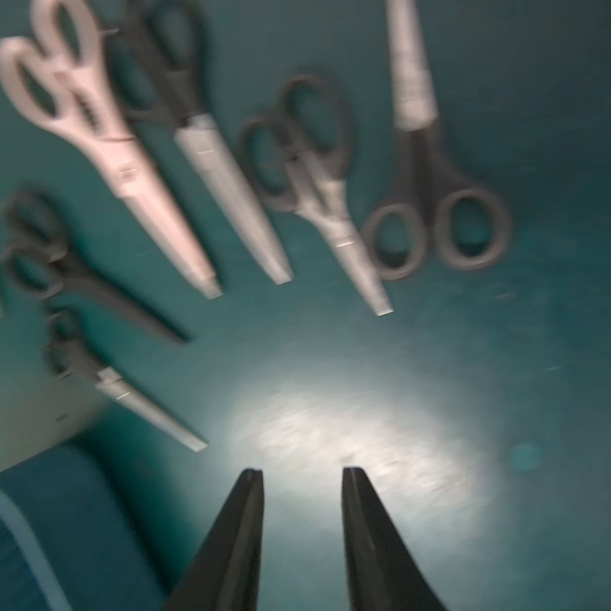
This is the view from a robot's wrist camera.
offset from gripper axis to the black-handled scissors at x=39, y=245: 0.188 meters to the left, 0.008 meters up
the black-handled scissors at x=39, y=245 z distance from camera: 0.257 meters
